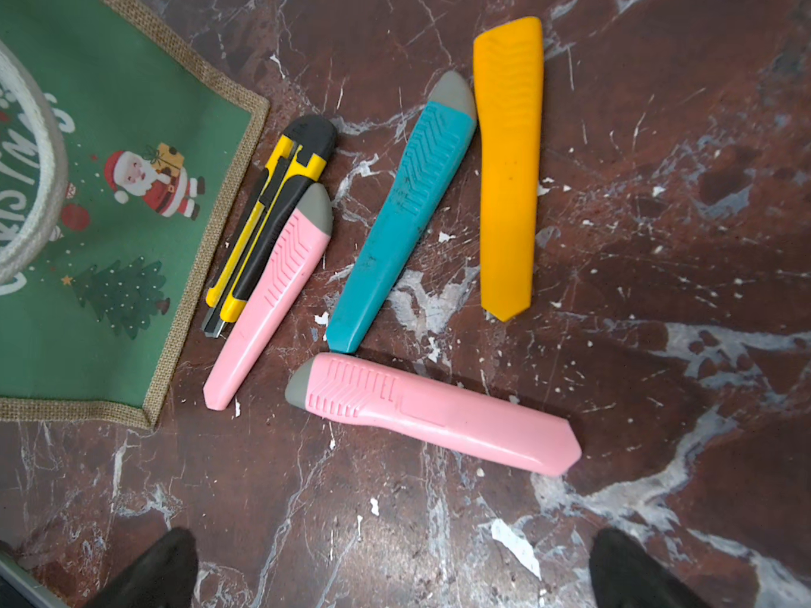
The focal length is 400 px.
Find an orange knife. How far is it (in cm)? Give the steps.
Location: (509, 163)
Edges: (508, 22), (508, 320)
Span in the image = 320 - 22 = 298 px
Real span ≈ 14.0 cm
Depth = focal length · real span / span in the image = 400 · 14.0 / 298 = 18.8 cm
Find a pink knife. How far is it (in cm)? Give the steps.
Location: (437, 415)
Edges: (293, 376), (580, 449)
Span in the image = √((580 - 293)² + (449 - 376)²) = 296 px
Real span ≈ 15.3 cm
Depth = focal length · real span / span in the image = 400 · 15.3 / 296 = 20.7 cm
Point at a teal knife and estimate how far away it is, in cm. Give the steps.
Location: (401, 211)
Edges: (383, 206), (426, 226)
Span in the image = √((426 - 383)² + (226 - 206)²) = 47 px
Real span ≈ 2.7 cm
Depth = focal length · real span / span in the image = 400 · 2.7 / 47 = 23.0 cm
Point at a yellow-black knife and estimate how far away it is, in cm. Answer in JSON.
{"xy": [271, 217], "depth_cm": 26.3}
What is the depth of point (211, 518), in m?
0.27
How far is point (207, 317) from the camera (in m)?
0.29
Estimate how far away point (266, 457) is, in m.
0.26
